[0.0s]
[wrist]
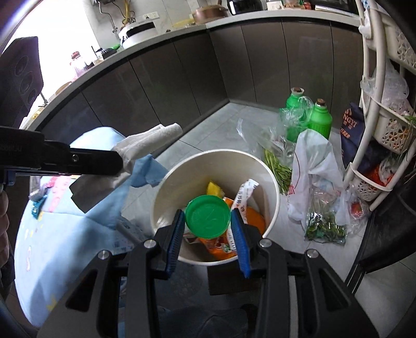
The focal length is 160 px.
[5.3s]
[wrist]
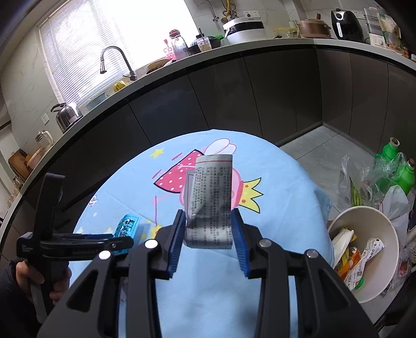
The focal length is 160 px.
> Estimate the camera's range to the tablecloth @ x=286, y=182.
The depth is 22.2 cm.
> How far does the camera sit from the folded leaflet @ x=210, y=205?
Approximately 11.7 cm.
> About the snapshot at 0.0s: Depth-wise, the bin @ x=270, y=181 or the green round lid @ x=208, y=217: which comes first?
I'd say the green round lid.
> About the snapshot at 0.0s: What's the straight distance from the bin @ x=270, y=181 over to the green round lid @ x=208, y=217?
~13.7 cm
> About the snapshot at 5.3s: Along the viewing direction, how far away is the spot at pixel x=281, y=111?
98.6 cm, roughly.
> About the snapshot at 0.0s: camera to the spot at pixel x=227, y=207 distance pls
12.8 cm or so.
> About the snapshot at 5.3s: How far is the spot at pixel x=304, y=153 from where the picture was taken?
About 102.3 cm from the camera.
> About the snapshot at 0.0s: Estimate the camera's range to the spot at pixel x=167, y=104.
About 103.7 cm.
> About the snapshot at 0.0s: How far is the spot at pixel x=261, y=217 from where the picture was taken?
Somewhere near 30.8 cm.
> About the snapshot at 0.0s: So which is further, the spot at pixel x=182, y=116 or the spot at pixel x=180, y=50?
The spot at pixel x=182, y=116 is farther.
